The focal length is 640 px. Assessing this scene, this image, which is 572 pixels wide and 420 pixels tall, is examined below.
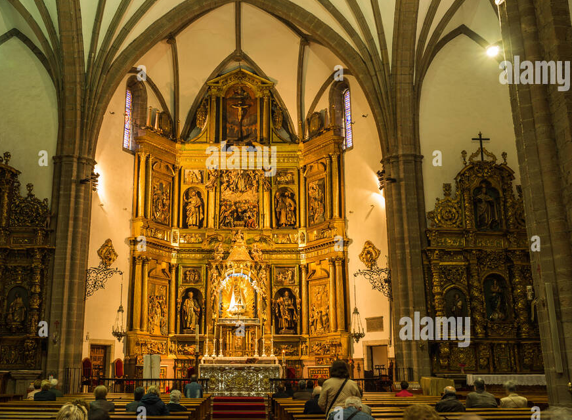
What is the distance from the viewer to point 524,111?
34.4 ft

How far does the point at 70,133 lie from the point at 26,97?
2459mm

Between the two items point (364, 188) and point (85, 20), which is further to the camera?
point (364, 188)

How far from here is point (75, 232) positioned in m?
19.1

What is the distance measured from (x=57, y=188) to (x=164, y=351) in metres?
7.65

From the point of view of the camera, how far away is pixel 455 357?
61.7ft

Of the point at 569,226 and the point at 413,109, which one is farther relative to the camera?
the point at 413,109

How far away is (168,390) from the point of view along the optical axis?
2056 cm

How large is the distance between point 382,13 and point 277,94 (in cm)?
835

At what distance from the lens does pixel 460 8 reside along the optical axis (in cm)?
2055

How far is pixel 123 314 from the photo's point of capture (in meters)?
22.1

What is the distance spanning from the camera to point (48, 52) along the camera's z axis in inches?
776

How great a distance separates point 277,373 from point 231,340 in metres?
3.35

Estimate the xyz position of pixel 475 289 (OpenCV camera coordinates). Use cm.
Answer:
(569, 237, 1968)

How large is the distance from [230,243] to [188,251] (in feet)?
5.79

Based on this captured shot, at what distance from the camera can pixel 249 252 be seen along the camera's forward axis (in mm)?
24511

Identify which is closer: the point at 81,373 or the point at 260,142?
the point at 81,373

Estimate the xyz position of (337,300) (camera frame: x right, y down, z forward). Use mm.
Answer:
(1838, 3294, 23386)

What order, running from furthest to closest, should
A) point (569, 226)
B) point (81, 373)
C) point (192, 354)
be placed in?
point (192, 354)
point (81, 373)
point (569, 226)

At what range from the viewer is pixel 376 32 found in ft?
65.4

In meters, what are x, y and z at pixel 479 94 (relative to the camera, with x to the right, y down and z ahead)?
(6.34, -3.83, 21.36)

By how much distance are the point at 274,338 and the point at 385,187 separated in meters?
7.62

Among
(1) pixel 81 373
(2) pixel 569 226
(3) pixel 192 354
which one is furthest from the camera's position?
(3) pixel 192 354
